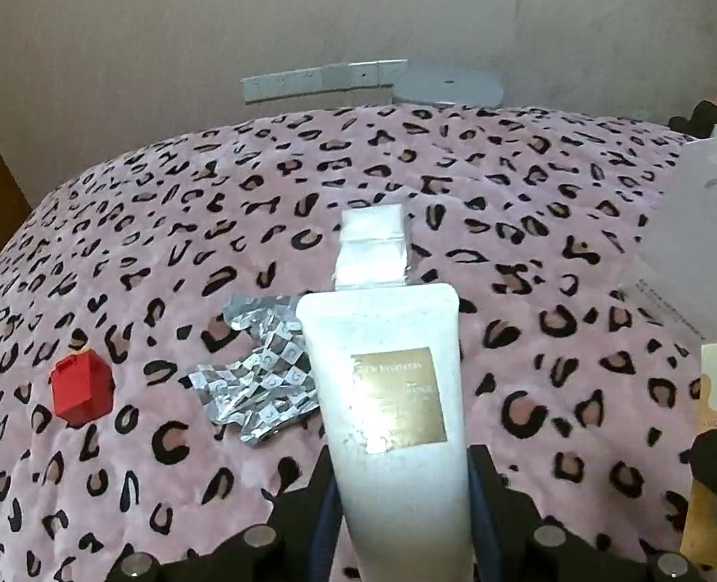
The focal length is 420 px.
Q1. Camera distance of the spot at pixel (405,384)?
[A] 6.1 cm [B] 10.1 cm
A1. B

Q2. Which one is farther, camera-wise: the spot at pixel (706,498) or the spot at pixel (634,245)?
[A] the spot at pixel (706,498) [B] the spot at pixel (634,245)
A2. B

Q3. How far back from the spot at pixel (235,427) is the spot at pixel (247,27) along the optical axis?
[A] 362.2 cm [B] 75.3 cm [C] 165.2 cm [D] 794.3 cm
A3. B

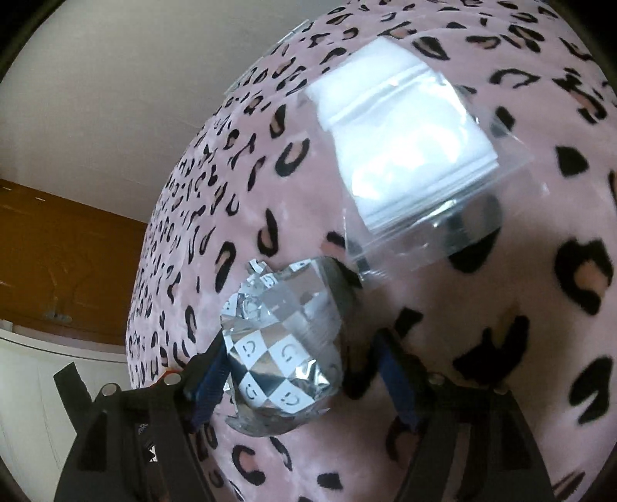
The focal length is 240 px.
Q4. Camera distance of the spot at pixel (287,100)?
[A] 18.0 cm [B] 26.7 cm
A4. A

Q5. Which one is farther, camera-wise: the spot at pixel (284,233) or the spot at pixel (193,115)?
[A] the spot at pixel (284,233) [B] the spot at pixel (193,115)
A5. B

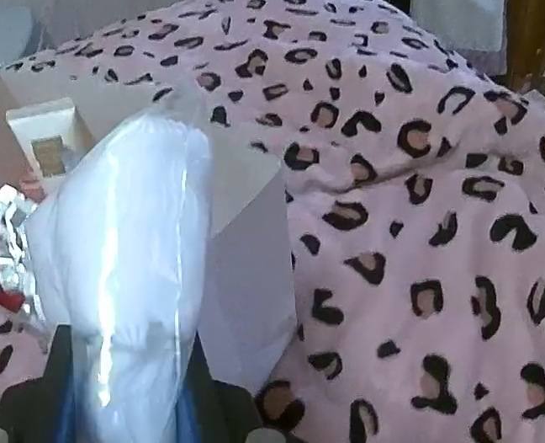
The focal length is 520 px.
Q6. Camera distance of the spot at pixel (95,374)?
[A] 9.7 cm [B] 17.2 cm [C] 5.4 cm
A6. A

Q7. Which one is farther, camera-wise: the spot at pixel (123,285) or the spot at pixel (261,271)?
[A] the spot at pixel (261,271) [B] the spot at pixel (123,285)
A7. A

